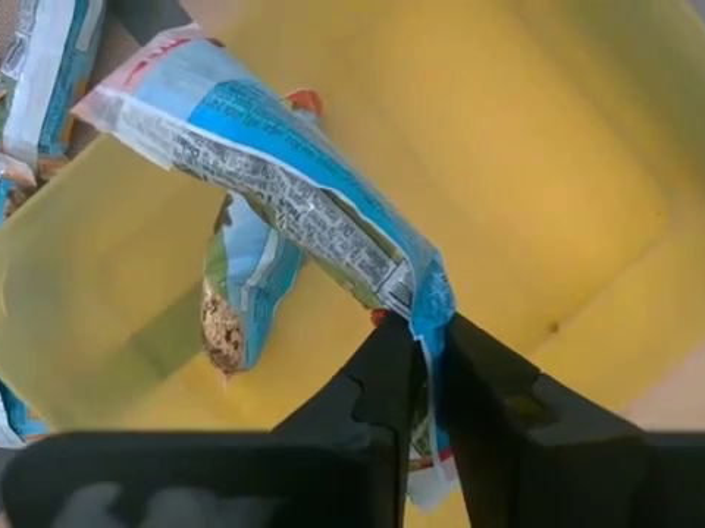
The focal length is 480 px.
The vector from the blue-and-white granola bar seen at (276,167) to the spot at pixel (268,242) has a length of 9.9 centimeters.
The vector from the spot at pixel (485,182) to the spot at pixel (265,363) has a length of 13.4 centimeters.
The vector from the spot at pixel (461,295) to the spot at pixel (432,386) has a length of 13.2 centimeters.
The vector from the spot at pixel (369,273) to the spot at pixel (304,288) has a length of 13.1 centimeters.
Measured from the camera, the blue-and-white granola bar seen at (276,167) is 9.4 centimeters away.
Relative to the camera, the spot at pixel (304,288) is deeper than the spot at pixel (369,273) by 12.8 centimeters.
